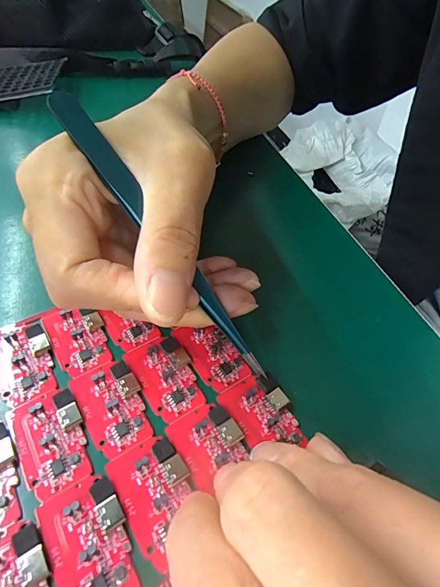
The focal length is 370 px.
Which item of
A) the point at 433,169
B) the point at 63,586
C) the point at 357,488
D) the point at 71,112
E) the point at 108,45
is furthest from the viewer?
the point at 108,45

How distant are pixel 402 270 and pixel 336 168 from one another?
0.720 meters

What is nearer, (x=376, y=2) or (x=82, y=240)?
(x=82, y=240)

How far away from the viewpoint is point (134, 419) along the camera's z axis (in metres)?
0.137

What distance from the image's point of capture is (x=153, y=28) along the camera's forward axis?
1.396ft

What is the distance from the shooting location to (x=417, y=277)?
226mm

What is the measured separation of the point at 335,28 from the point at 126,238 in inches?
8.75

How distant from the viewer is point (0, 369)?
146 millimetres

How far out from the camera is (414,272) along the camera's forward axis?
0.736 feet

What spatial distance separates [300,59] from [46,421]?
0.967 ft

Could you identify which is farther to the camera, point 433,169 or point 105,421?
point 433,169

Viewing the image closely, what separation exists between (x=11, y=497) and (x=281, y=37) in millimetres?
328

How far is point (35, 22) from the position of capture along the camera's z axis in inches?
15.10

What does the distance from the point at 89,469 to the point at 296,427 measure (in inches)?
2.87

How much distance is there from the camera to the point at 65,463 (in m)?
0.126

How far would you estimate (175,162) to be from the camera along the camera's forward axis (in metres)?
0.127

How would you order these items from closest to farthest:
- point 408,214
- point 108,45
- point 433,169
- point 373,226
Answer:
point 433,169
point 408,214
point 108,45
point 373,226

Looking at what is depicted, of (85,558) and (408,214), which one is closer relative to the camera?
(85,558)

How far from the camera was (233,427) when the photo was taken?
0.443ft

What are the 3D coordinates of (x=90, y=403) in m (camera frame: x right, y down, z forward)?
(-0.048, 0.041, 0.141)

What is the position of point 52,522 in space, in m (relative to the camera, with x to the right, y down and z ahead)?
(-0.050, 0.068, 0.116)

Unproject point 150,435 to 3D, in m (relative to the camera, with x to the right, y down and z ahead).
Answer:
(-0.025, 0.050, 0.134)

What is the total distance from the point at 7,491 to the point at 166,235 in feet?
0.310
